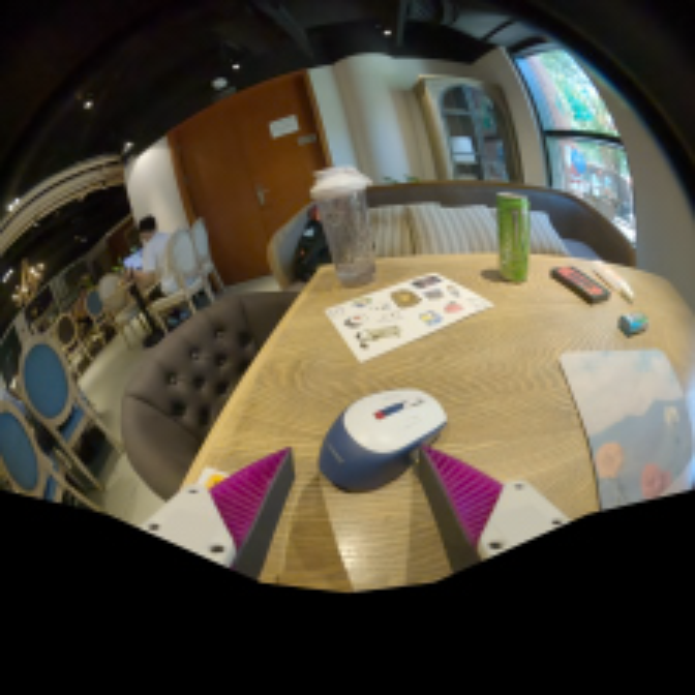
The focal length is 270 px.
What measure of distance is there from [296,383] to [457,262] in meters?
0.397

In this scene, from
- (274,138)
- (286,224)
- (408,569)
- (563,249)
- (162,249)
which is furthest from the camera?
(274,138)

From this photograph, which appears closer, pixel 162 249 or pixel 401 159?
pixel 162 249

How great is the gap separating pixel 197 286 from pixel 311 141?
6.445ft

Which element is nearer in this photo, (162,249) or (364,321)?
(364,321)

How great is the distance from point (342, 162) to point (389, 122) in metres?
0.681

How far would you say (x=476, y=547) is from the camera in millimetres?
60

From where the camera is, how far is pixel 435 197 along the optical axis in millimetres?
1244

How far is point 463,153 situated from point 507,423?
2.590 meters

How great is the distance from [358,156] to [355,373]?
9.191 ft

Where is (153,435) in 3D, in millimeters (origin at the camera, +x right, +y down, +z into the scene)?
(-394, 180, 420)

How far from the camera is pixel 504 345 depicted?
283 millimetres

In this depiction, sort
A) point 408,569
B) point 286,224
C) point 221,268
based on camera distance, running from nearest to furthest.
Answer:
point 408,569 < point 286,224 < point 221,268

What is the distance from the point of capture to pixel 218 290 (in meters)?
3.193

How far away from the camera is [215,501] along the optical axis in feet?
0.292

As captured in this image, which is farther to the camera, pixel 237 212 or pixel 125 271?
pixel 237 212

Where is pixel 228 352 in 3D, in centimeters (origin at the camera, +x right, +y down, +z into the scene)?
(-33.4, 1.4, 70.4)

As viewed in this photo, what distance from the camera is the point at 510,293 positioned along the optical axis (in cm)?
37.0

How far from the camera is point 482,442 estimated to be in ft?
0.648

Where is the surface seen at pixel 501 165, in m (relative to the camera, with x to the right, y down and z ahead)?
(1.550, -1.834, 1.931)

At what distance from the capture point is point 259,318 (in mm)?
740

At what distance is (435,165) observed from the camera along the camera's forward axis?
2.159m

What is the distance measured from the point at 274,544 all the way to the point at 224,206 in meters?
3.451
